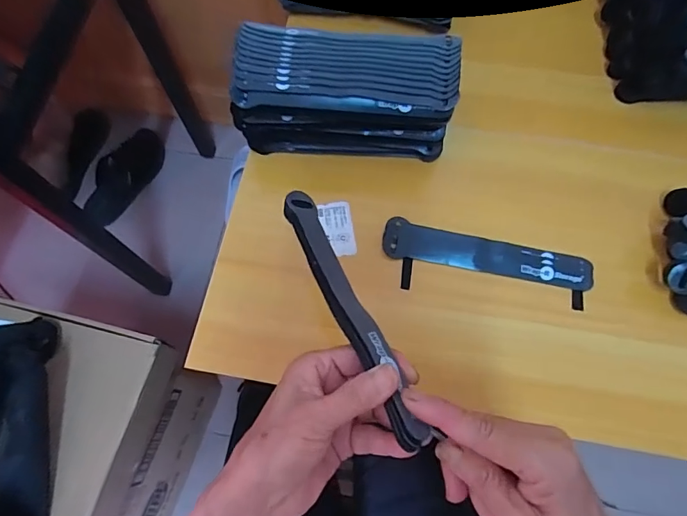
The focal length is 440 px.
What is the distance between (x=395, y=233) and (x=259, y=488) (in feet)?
0.87

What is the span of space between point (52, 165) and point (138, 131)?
0.21m

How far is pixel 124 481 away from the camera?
0.54m

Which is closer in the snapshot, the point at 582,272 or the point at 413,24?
the point at 582,272

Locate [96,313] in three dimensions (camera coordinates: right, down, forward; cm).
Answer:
(-53.0, 11.8, 94.1)

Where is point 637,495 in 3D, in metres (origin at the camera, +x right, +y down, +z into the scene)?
(0.530, 0.428, 0.793)

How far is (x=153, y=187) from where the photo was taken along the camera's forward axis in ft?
3.40

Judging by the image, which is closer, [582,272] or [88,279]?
[582,272]

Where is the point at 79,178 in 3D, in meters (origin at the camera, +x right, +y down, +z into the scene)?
(-0.617, -0.186, 1.026)

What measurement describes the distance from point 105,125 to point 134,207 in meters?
0.21

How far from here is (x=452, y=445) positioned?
0.793 ft

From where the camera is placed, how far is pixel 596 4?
1.764ft

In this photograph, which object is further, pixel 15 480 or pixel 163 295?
pixel 163 295

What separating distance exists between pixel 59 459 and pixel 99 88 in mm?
796

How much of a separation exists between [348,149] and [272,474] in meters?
0.33

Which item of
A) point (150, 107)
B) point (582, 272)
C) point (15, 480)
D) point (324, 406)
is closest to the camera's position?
point (324, 406)

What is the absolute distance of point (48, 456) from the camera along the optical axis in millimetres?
491

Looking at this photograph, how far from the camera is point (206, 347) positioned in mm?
402

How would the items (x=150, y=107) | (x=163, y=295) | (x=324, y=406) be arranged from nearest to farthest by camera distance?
(x=324, y=406) → (x=163, y=295) → (x=150, y=107)

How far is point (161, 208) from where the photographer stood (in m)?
1.01

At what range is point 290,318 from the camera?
0.43 meters

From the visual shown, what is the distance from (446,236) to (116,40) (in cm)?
88.6

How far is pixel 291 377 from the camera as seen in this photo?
0.864ft
